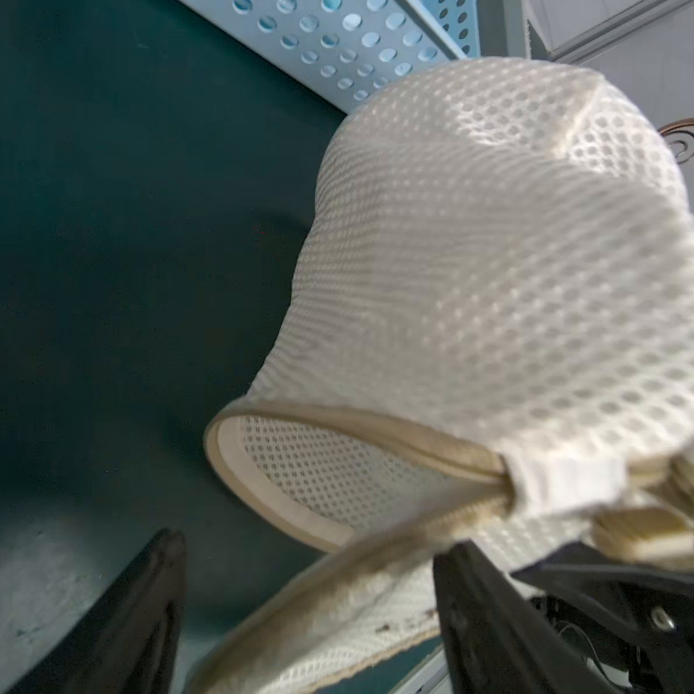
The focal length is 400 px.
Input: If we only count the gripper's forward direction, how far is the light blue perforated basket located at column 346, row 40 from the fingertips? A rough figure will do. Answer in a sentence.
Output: In the pointing direction, the distance still to close between the jaws and the light blue perforated basket is 18 centimeters.
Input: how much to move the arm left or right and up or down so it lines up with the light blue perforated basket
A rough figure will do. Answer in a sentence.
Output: Before approaching the light blue perforated basket, the arm must first move 2 centimeters to the right and 12 centimeters up.
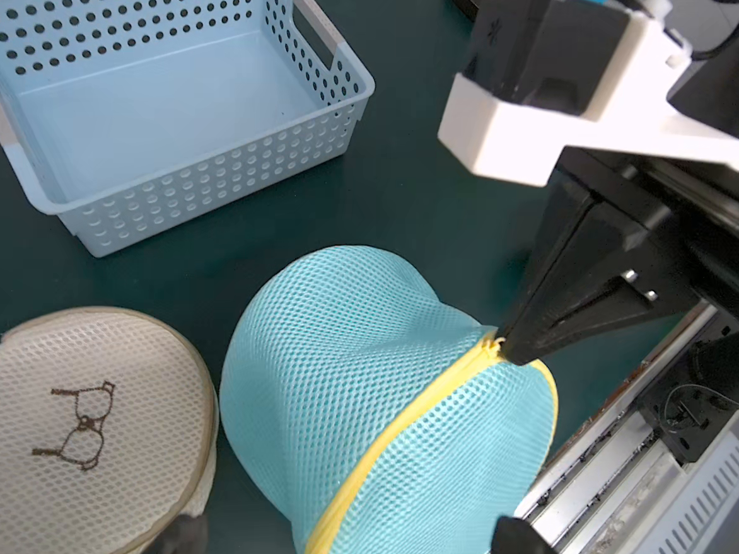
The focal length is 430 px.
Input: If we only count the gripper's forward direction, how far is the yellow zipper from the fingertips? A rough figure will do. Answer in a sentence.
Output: In the pointing direction, the distance still to close between the jaws and the yellow zipper is 9 centimeters.
